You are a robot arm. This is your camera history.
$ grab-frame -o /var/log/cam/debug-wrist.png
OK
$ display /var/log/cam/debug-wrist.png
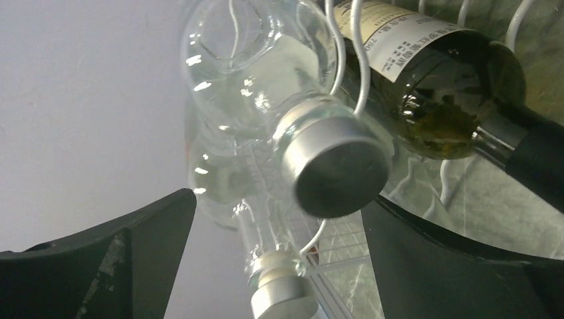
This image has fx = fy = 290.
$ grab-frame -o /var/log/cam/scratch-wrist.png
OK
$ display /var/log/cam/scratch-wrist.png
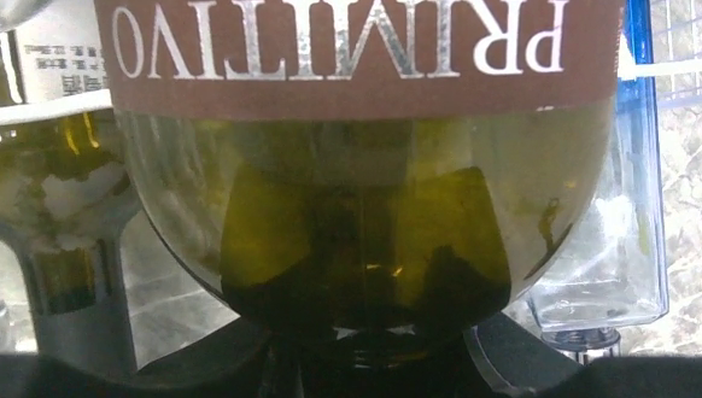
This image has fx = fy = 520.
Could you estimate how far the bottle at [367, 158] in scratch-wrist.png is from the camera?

approx. 6 centimetres

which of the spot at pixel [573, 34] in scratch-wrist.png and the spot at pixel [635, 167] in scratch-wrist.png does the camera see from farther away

the spot at pixel [635, 167] in scratch-wrist.png

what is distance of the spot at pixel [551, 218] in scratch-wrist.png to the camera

approx. 7 centimetres

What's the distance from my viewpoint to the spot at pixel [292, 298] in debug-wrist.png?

approx. 14 centimetres

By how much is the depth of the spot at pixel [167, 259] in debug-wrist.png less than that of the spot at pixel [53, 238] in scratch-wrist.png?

5 centimetres

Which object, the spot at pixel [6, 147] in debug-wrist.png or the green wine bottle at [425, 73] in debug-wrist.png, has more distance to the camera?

the spot at pixel [6, 147] in debug-wrist.png

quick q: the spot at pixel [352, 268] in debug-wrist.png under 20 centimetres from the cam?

no

